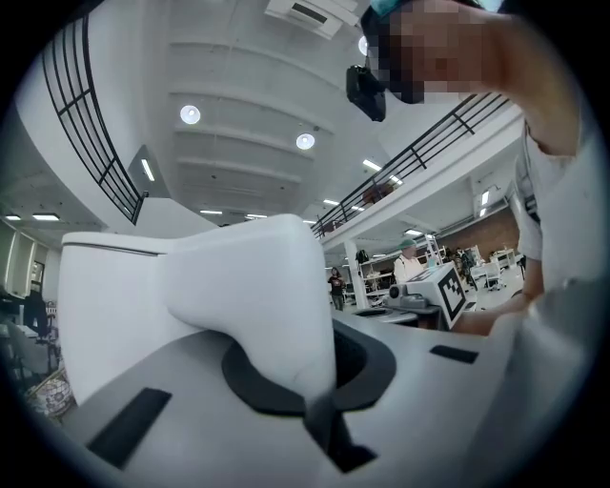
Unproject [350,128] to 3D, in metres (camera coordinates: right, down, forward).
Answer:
(1.210, -3.003, 3.117)

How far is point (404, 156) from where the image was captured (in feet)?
9.147

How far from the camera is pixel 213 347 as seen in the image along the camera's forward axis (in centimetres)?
6.2

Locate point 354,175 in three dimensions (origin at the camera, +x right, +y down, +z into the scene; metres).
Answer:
(1.692, -2.251, 4.502)

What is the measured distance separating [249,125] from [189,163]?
2381mm

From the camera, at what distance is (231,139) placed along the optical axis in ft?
10.476

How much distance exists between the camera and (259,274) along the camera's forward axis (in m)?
0.064

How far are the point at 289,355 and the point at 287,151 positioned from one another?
4608 millimetres

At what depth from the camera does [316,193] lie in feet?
17.650

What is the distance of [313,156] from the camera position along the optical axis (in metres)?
4.012

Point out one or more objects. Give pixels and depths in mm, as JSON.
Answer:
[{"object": "kettle", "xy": [191, 295], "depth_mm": 68}]

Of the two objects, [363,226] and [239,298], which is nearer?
[239,298]

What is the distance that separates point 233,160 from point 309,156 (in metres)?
2.315

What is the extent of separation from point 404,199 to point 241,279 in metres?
3.598

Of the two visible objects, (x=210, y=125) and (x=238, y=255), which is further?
(x=210, y=125)

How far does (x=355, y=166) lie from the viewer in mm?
4155

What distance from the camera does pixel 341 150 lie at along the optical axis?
3.719m
